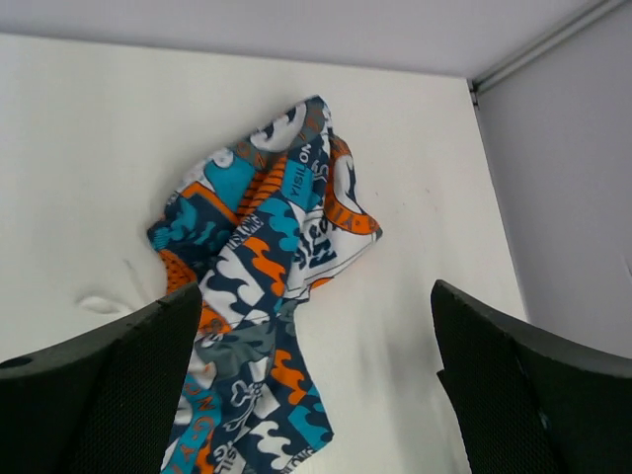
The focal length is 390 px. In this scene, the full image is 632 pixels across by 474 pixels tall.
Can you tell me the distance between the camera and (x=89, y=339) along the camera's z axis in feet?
0.293

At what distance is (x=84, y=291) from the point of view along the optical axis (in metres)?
0.422

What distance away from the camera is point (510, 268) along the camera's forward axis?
2.427 ft

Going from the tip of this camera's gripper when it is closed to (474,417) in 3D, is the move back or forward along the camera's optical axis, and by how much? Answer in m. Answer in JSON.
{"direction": "back", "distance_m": 0.044}

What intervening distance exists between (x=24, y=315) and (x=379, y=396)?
0.456 metres

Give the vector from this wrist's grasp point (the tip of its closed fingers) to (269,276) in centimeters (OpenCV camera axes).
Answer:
(-5.5, 2.4, 29.1)

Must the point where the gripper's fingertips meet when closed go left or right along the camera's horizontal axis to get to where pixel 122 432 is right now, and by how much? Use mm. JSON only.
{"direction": "left", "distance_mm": 43}

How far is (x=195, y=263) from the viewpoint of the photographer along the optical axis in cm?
44.7

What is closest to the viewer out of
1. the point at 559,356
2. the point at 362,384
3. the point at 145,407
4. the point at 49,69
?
the point at 559,356

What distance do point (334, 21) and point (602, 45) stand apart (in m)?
0.448

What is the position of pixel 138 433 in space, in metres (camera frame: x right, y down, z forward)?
(-0.045, 0.048, 0.095)

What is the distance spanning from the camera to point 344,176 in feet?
1.791

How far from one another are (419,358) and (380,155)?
1.100 feet

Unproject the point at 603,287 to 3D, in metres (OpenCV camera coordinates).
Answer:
(0.500, 0.084, 0.671)

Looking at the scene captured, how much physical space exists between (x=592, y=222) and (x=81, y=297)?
788mm

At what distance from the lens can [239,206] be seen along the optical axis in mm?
467

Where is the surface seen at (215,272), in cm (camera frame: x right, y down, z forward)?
(-11.0, 3.4, 40.9)

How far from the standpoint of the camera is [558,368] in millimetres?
68

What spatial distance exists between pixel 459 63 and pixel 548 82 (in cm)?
16.3

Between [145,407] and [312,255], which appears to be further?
[312,255]

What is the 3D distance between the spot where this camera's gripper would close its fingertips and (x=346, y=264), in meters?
0.392

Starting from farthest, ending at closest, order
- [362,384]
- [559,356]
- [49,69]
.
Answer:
[362,384] > [49,69] > [559,356]

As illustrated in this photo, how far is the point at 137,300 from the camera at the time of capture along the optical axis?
443mm

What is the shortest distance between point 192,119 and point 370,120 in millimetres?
292

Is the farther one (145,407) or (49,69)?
(49,69)

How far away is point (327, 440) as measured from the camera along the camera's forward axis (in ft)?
1.633

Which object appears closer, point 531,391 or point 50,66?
point 531,391
